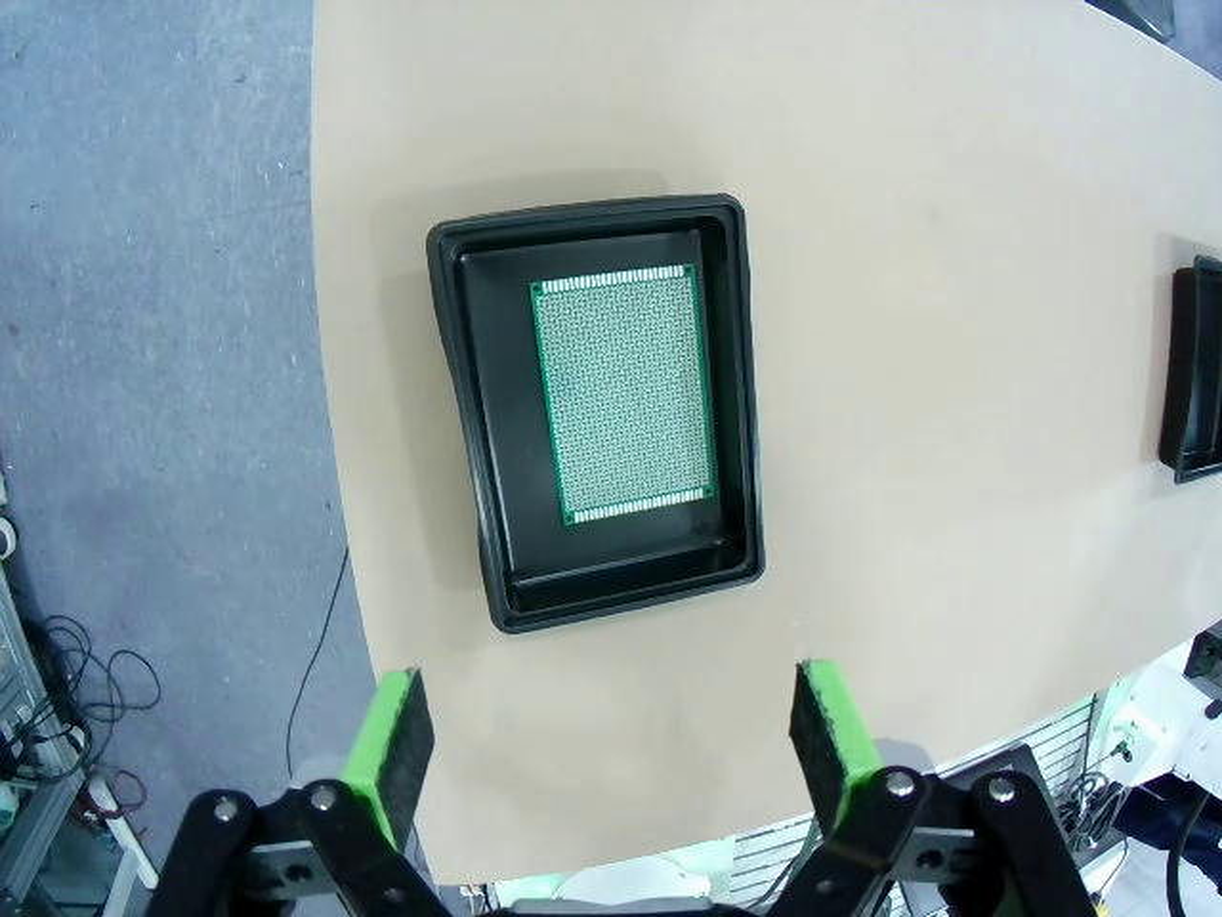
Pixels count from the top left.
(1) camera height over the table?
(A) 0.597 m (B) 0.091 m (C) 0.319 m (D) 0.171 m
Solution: C
